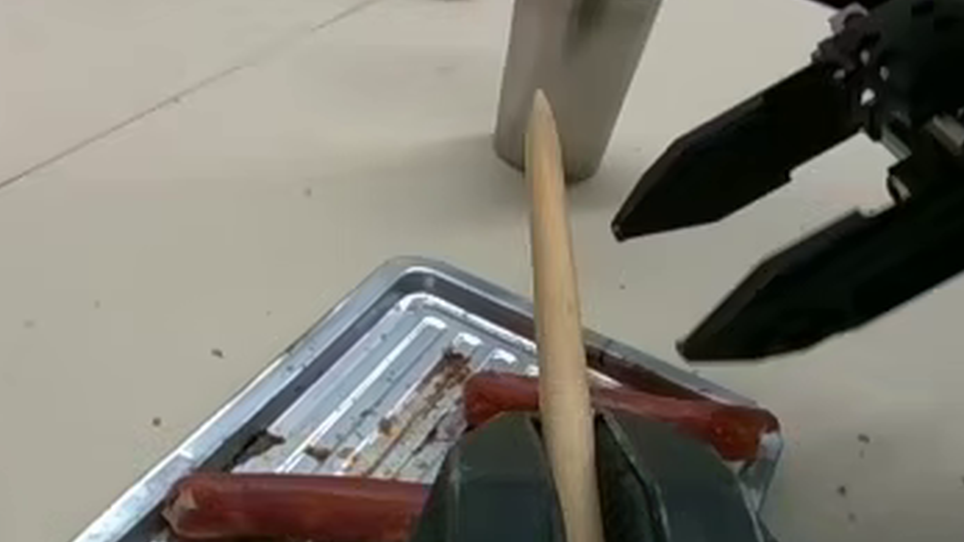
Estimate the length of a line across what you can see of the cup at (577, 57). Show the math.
Physical size: about 5.2 cm
Edges: (508, 40), (635, 72)
Size in pixels = sqrt((635 - 508)^2 + (72 - 40)^2) = 131 px
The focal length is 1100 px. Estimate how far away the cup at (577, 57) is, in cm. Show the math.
Depth = focal length * physical size / size in pixels = 1100 * 5.2 / 131 = 43.7 cm
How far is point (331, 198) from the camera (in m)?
0.418
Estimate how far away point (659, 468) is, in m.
0.081
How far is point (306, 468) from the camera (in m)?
0.301
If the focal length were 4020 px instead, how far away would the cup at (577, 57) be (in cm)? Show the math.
Depth = focal length * physical size / size in pixels = 4020 * 5.2 / 131 = 159.6 cm
